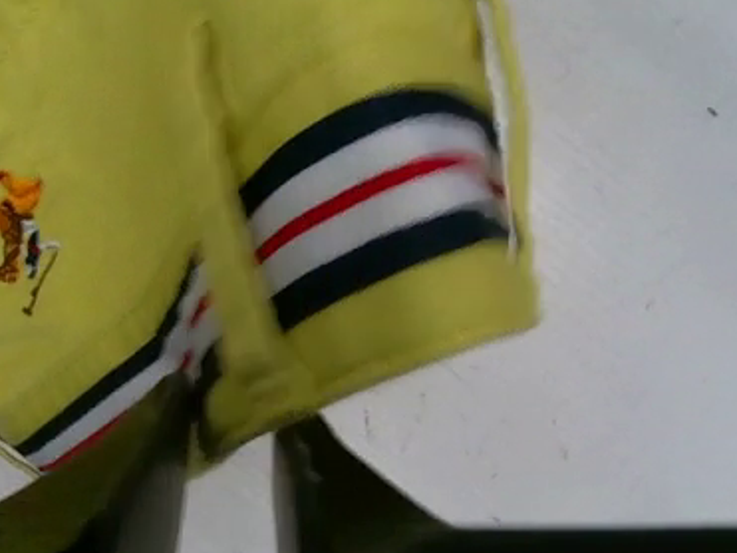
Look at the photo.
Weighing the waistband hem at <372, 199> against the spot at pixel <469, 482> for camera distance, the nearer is the waistband hem at <372, 199>.
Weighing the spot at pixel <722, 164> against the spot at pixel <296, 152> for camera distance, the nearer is the spot at pixel <296, 152>.
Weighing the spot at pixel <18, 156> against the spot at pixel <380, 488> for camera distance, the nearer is the spot at pixel <380, 488>.
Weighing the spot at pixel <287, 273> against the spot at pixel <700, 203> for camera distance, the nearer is the spot at pixel <287, 273>.
